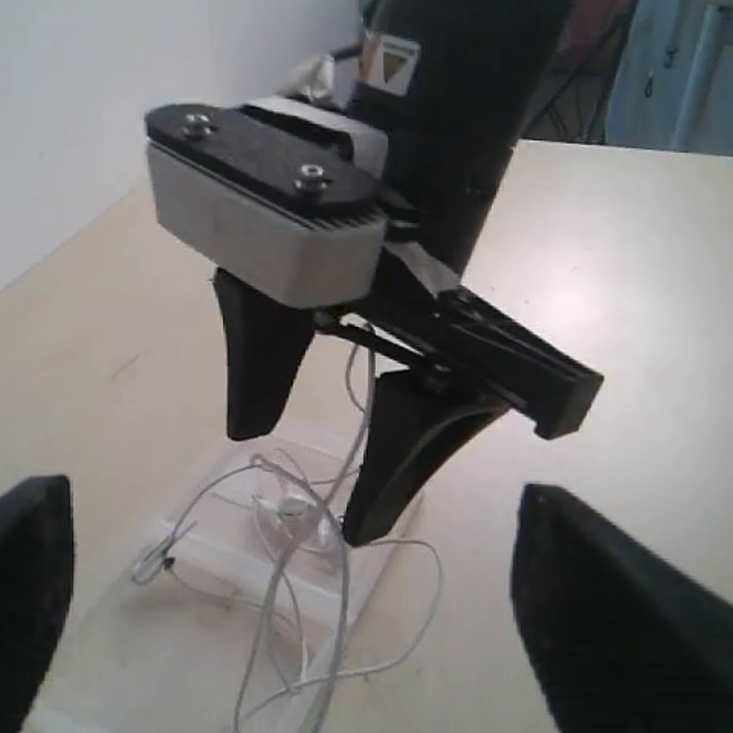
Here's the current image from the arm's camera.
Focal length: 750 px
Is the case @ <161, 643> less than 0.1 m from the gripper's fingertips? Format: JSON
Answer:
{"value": false}
